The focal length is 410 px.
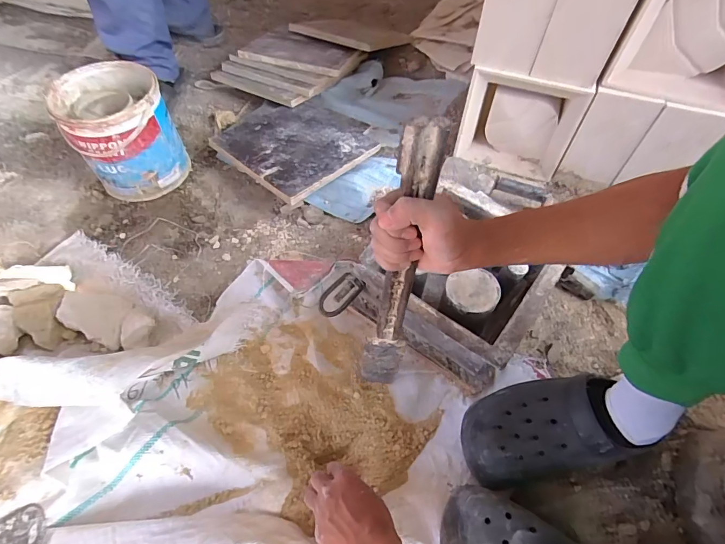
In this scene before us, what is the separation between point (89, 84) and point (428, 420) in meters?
0.81

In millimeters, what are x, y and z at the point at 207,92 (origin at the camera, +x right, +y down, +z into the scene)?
(-380, -439, 990)

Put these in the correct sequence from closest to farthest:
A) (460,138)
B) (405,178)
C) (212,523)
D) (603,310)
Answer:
(405,178) → (212,523) → (603,310) → (460,138)

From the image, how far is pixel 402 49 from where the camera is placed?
1.12 meters

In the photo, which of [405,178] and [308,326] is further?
[308,326]

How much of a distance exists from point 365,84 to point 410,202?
792 mm

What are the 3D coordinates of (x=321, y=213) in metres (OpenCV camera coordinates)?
(-0.080, -0.114, 0.794)

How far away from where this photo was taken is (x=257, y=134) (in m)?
0.84

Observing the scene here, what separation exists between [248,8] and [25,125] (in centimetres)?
74.3

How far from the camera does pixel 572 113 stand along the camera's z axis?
0.72 meters

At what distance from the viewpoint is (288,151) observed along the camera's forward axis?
32.20 inches

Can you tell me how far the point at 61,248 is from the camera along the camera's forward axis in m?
0.72

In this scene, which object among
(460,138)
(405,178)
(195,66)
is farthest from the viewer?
(195,66)

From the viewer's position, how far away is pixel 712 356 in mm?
301

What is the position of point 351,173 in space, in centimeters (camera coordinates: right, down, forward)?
(-2.2, -19.6, 80.5)

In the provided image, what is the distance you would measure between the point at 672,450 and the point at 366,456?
41.9 cm

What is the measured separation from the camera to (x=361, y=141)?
0.86 metres

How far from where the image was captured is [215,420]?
57.4cm

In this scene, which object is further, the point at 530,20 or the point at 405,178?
the point at 530,20

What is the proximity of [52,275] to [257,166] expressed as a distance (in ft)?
1.28

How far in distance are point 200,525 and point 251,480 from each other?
77mm

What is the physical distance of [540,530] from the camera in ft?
1.42

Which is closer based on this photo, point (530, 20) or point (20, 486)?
point (20, 486)
